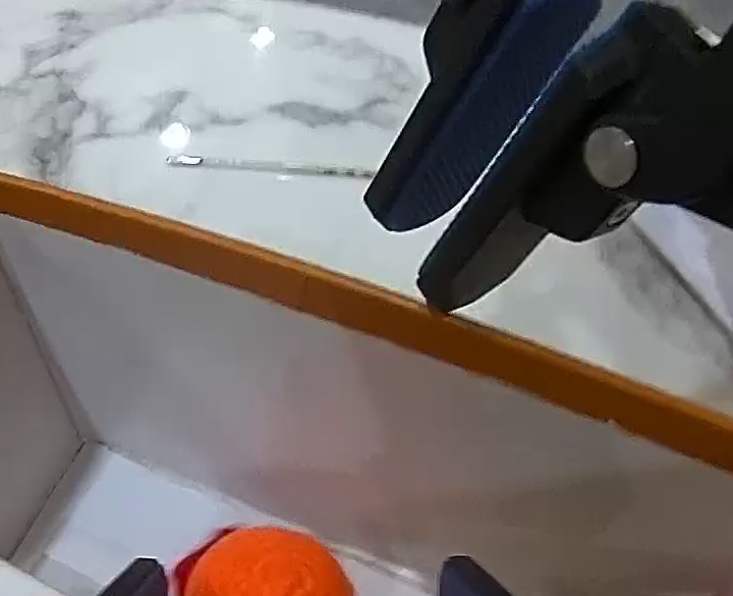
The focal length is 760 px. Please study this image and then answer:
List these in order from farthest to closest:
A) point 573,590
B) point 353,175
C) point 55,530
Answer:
1. point 353,175
2. point 55,530
3. point 573,590

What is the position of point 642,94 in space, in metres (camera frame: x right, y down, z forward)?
(0.030, -0.023, 0.078)

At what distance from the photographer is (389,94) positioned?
1.187ft

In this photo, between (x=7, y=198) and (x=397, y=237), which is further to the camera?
(x=397, y=237)

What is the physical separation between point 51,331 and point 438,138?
11.2 cm

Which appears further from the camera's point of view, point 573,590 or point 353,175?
point 353,175

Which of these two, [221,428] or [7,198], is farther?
[221,428]

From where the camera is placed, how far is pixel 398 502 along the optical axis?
0.178 meters

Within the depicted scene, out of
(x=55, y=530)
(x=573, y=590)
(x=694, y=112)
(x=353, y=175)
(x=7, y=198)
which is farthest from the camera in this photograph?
(x=353, y=175)

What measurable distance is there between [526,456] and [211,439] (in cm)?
8.6

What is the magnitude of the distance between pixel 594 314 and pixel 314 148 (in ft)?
0.455

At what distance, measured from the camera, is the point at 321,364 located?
0.150m

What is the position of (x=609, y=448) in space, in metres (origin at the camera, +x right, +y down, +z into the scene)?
(0.045, 0.026, 0.133)

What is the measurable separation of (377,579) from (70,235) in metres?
0.126

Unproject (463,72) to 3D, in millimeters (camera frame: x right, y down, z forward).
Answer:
(15, -35, 114)

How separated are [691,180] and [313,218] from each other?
234 millimetres

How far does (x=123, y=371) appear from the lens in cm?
18.2

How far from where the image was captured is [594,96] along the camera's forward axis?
0.083 metres

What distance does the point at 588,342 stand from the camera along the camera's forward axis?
27.1 centimetres

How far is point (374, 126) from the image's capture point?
343mm

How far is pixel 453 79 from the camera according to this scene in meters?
0.117

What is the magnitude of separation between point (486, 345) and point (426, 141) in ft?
0.116

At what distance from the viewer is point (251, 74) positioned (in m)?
0.366
